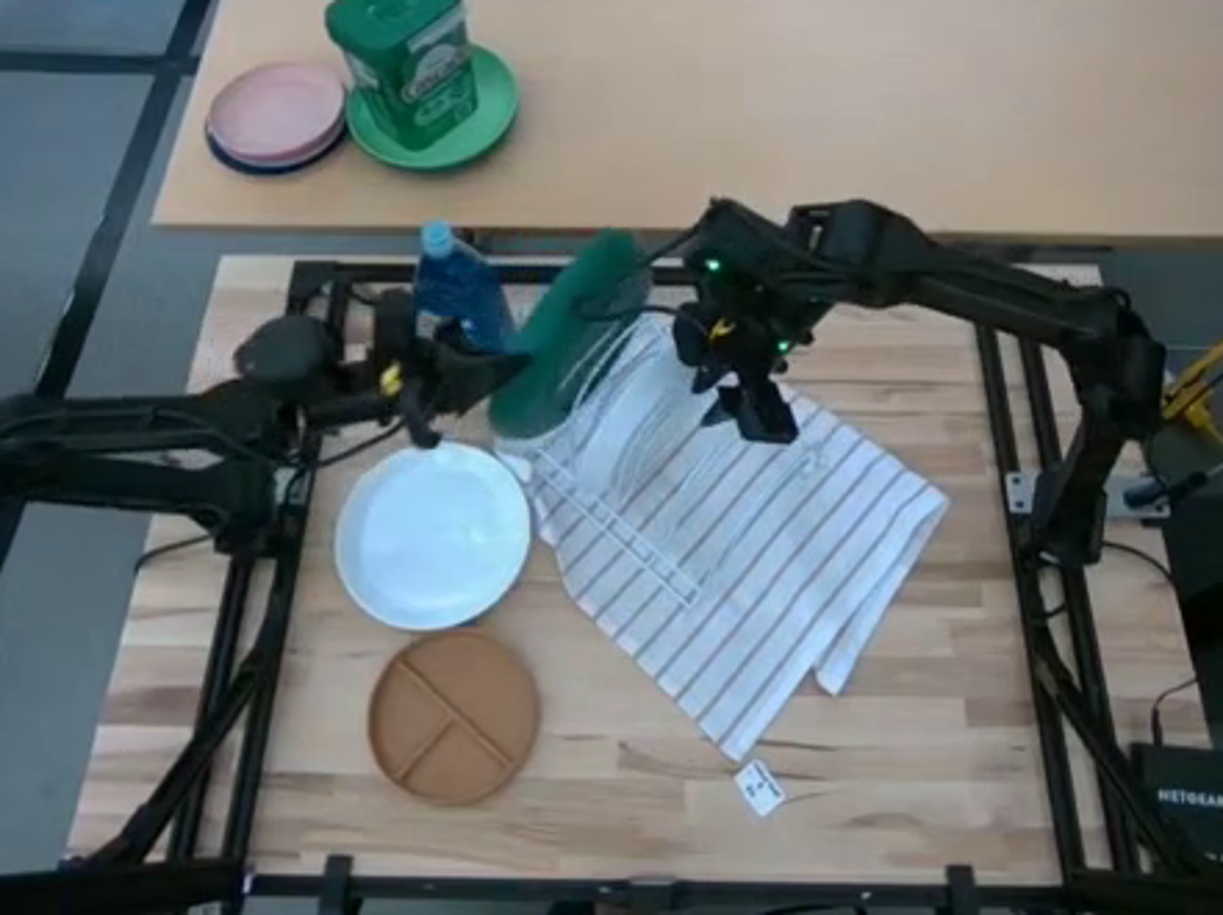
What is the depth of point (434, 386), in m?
0.760
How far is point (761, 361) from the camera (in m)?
0.784
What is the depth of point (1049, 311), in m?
0.656
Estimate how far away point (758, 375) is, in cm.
79.7
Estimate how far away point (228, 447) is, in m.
0.778
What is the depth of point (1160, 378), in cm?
69.9
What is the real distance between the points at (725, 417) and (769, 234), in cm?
20.3
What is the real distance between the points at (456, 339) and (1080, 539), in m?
0.662
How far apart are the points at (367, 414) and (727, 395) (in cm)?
32.3
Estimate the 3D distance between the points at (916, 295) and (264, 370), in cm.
51.9
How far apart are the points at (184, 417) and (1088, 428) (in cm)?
77.0
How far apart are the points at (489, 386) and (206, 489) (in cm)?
34.4
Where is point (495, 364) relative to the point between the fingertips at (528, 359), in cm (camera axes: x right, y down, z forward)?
-2.8, 0.6, -1.1
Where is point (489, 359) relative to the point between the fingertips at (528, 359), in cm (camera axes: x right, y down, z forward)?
-3.3, 0.1, -0.9
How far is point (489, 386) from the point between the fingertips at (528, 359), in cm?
4.2
